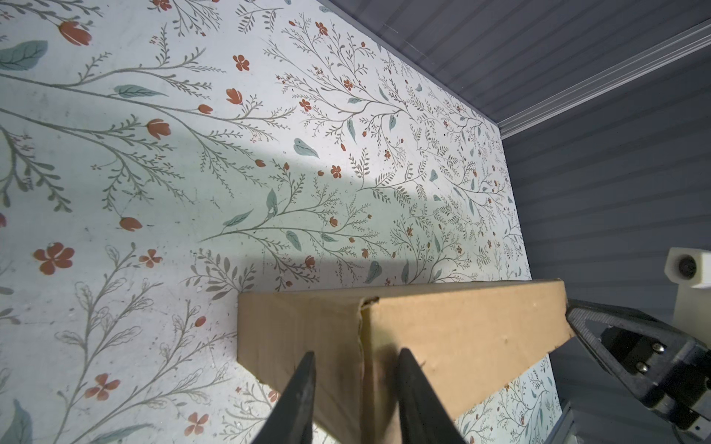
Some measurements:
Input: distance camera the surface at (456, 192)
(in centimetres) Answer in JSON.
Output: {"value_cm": 48.8}
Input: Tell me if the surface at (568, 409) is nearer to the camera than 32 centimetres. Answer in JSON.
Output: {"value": false}
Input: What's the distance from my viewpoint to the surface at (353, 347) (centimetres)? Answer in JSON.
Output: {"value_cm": 9.1}
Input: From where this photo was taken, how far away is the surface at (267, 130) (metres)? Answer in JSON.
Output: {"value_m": 0.259}
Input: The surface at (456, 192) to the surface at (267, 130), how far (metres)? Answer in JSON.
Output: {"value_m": 0.370}
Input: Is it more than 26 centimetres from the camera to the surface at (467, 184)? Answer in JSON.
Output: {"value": true}
